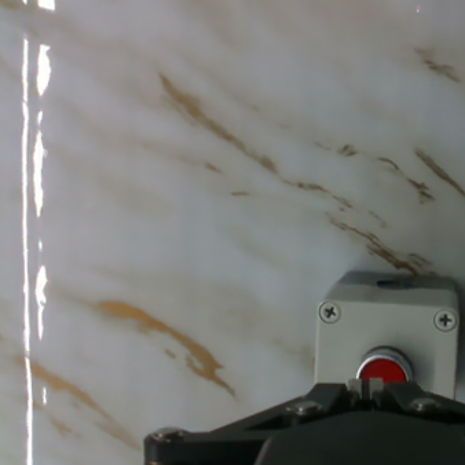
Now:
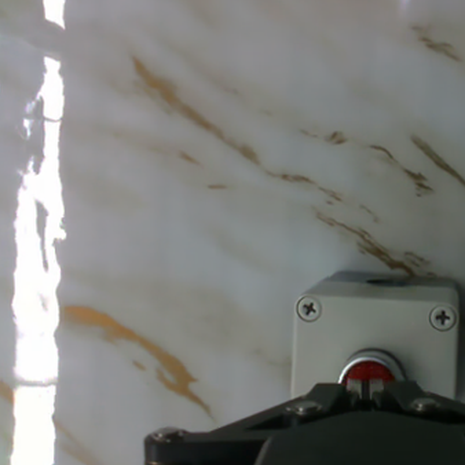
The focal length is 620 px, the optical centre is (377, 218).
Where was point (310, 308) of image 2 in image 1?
[330, 312]
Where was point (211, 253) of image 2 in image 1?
[233, 254]
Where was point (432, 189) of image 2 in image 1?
[433, 197]
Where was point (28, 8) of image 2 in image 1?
[58, 27]
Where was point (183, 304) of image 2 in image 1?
[209, 299]
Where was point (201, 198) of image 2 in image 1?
[224, 204]
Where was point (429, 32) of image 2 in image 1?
[432, 55]
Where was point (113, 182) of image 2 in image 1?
[143, 189]
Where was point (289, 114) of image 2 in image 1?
[304, 129]
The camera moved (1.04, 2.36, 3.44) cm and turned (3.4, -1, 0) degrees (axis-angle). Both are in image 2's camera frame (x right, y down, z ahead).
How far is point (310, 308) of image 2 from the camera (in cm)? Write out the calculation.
Match in image 1: (330, 312)
Lens distortion: small
With the camera's turn undone = (330, 312) rotated by (-3.4, 1, 0) degrees = (340, 350)
Shift in y = 350 - 308 = 42 px
Pixels from centre = 350 - 218 = 132 px
Depth = (focal length · move down - pixels from centre · move ahead) / shift = (620 · 2.36 - 132 · 3.44) / 42 = (1463.2 - 454.08) / 42 = 1009.12 / 42 = 24.0 cm
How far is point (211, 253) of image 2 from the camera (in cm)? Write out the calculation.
Match in image 1: (233, 254)
Lens distortion: small
With the camera's turn undone = (233, 254) rotated by (-3.4, 1, 0) degrees = (244, 291)
Shift in y = 291 - 253 = 38 px
Pixels from centre = 291 - 218 = 73 px
Depth = (focal length · move down - pixels from centre · move ahead) / shift = (620 · 2.36 - 73 · 3.44) / 38 = (1463.2 - 251.12) / 38 = 1212.08 / 38 = 31.9 cm
